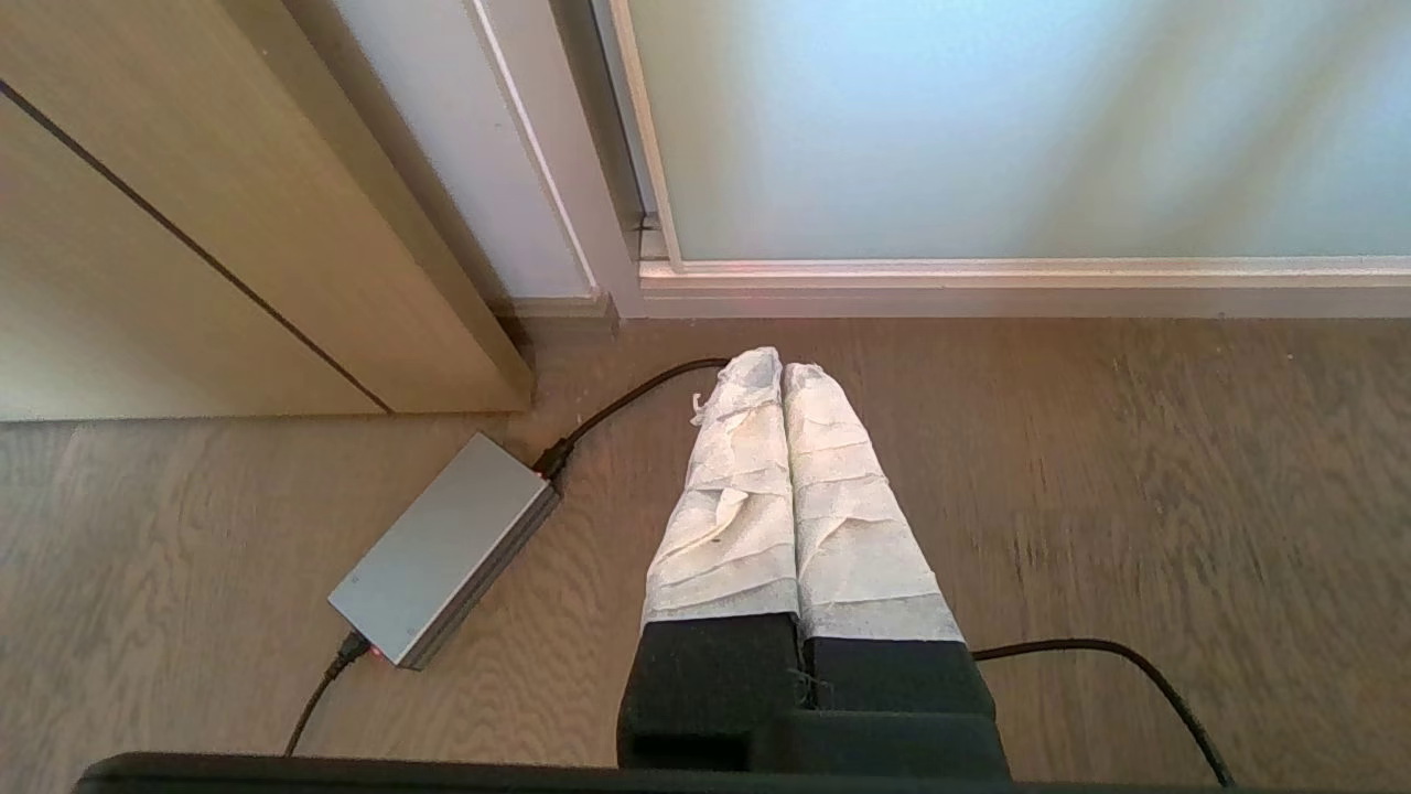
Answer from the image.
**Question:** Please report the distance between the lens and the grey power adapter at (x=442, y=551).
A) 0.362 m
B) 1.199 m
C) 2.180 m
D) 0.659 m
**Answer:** D)

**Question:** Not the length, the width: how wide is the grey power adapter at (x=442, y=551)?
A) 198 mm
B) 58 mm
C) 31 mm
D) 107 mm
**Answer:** D)

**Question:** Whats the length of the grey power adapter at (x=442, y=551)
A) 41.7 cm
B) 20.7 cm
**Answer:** B)

